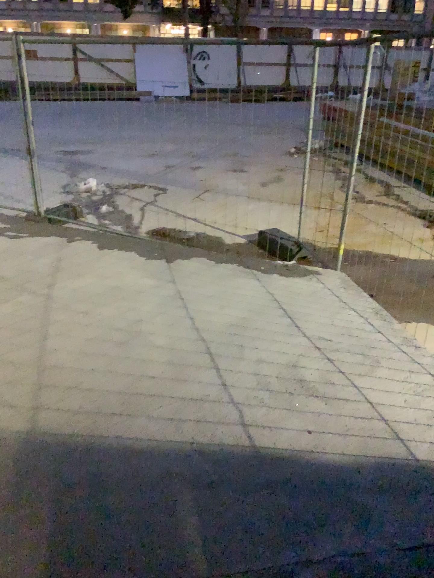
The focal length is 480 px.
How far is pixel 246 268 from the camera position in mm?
4023

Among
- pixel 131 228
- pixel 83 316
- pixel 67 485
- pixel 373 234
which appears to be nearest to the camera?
pixel 67 485

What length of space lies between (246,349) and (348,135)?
1.93 metres

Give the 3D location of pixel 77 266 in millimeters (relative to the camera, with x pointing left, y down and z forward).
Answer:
(1199, -140, 4125)

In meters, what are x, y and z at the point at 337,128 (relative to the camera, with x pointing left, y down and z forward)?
(-0.94, -1.19, 3.71)

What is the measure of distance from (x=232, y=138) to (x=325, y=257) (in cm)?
129

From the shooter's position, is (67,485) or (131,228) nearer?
(67,485)

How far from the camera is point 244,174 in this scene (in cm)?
412

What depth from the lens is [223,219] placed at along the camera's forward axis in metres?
4.36

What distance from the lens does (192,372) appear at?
101 inches

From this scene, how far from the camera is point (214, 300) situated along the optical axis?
3430 millimetres

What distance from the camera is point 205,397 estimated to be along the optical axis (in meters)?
2.35

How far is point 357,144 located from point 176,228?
190cm

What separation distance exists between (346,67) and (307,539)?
302cm

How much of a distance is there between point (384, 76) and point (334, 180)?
972 millimetres

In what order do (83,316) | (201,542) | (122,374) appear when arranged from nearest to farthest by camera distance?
1. (201,542)
2. (122,374)
3. (83,316)

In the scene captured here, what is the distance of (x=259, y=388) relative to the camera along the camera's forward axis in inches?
95.2

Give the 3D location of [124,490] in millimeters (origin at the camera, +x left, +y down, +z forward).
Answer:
(344, 778, 1796)

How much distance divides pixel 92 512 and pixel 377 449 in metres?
1.15

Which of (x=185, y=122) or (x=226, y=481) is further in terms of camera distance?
(x=185, y=122)

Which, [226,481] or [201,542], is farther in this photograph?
[226,481]

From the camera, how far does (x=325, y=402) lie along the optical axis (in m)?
2.31

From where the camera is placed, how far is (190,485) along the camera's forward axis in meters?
1.82
